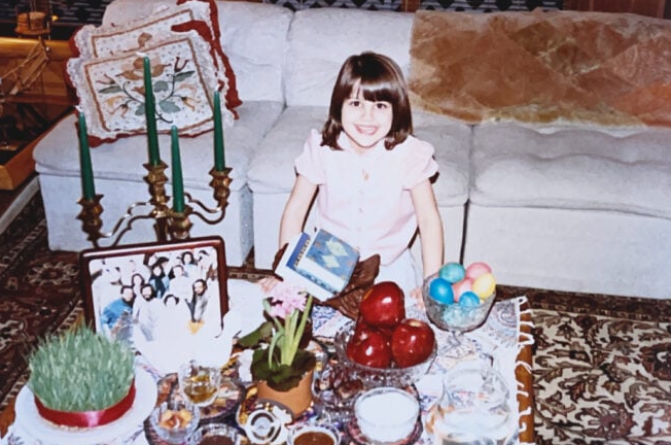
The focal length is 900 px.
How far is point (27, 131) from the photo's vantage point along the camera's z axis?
3701mm

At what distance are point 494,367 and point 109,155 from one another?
6.04 feet

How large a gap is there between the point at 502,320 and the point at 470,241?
1.13 m

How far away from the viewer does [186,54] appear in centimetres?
339

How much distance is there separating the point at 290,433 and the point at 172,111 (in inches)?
75.2

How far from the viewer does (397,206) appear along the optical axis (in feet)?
8.11

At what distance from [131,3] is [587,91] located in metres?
1.88

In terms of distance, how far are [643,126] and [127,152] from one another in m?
1.96

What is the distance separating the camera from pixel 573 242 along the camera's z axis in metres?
3.14

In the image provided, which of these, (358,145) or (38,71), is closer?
(358,145)

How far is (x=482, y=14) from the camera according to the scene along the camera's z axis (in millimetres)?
3634

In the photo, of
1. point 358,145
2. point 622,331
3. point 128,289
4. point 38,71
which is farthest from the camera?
point 38,71

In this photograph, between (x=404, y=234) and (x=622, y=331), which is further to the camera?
(x=622, y=331)

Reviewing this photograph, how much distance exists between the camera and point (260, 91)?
3708 millimetres

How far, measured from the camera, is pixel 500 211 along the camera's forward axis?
10.3 feet

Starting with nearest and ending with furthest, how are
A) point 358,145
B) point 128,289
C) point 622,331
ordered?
point 128,289 → point 358,145 → point 622,331

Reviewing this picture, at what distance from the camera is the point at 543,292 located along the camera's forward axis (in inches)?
129

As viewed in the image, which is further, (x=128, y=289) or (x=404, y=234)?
(x=404, y=234)

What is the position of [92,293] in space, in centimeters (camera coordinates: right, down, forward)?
(-52, 15, 191)

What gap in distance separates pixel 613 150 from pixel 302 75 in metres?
1.26

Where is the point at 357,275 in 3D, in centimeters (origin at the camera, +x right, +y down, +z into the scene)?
(5, 12, 206)

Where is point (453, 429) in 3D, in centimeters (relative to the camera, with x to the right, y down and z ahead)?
(22, 39, 168)

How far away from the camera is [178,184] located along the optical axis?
168 centimetres
